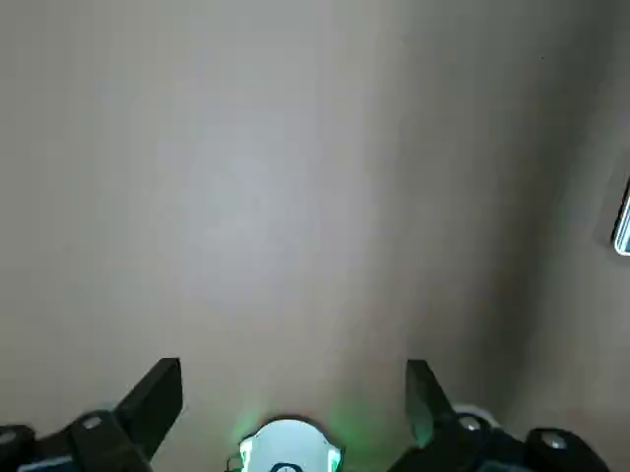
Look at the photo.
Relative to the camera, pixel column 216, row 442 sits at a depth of 73.0 cm.
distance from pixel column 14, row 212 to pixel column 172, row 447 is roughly 51.0 cm
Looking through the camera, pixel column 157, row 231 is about 60.1 cm away.
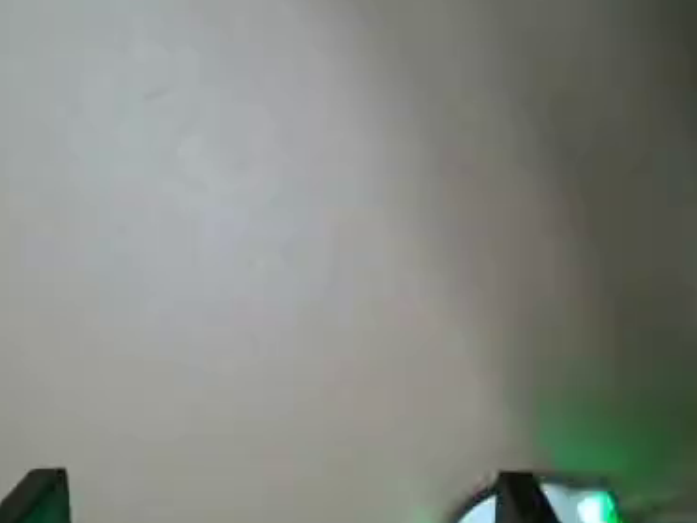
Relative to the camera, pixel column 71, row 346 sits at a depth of 57.0 cm.
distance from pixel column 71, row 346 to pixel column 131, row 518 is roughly 18.8 cm
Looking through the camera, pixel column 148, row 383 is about 59.7 cm away.
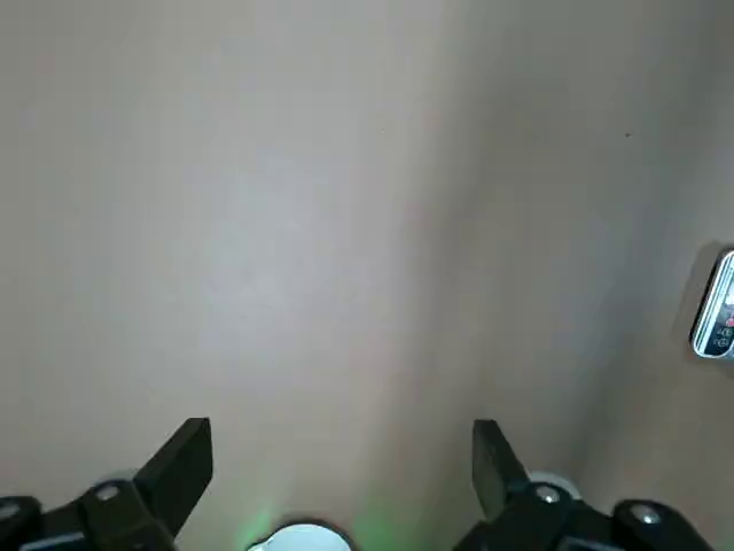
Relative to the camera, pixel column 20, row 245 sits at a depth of 57.8 cm.
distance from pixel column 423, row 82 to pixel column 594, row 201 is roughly 26.2 cm
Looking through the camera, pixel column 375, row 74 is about 52.7 cm away.
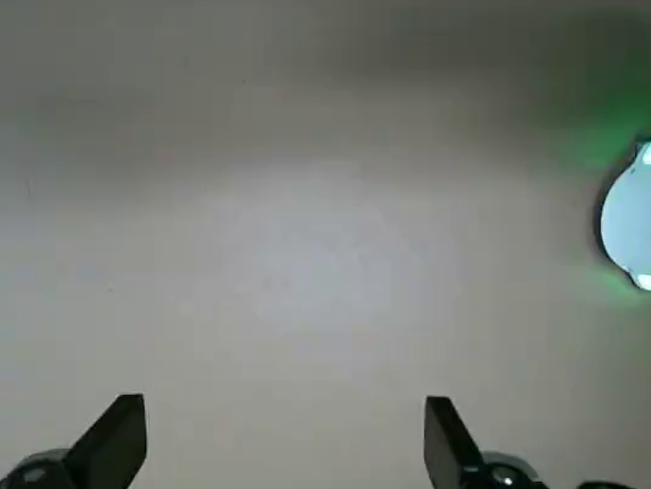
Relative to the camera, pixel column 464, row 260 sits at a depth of 57.0 cm.
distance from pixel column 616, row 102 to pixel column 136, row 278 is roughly 60.0 cm
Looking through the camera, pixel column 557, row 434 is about 64.4 cm away.
